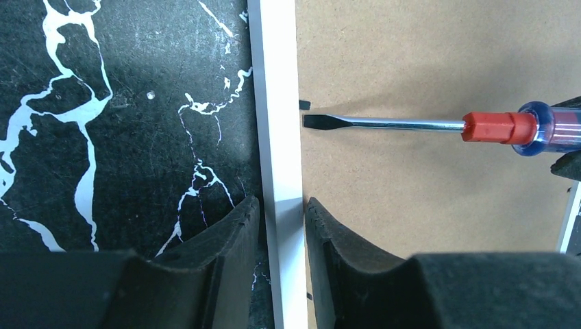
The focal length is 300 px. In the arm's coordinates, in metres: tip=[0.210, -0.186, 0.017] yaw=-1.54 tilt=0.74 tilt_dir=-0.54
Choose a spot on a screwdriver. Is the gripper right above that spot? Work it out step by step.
Screwdriver: at (539, 129)
Going straight down, the gripper lands at: (280, 202)
Offset right in the picture: about 0.090 m
Offset up in the picture: about 0.040 m
Picture right, in the arm's axes = (cos(yaw), sin(yaw)) = (cos(-1.54), sin(-1.54)) = (0.031, -1.000)
Picture up, in the arm's axes = (-sin(yaw), cos(yaw)) = (1.000, 0.031)
Move = offset right * picture right + offset up * picture up = 0.090 * (0.031, -1.000) + 0.040 * (1.000, 0.031) = (0.043, -0.089) m
New position = tip + move = (0.210, -0.186) + (0.043, -0.089) = (0.253, -0.275) m
Distance to move = sqrt(0.043^2 + (-0.089)^2) = 0.099 m
Lined up (within 0.02 m)? 0.099 >= 0.02, so no
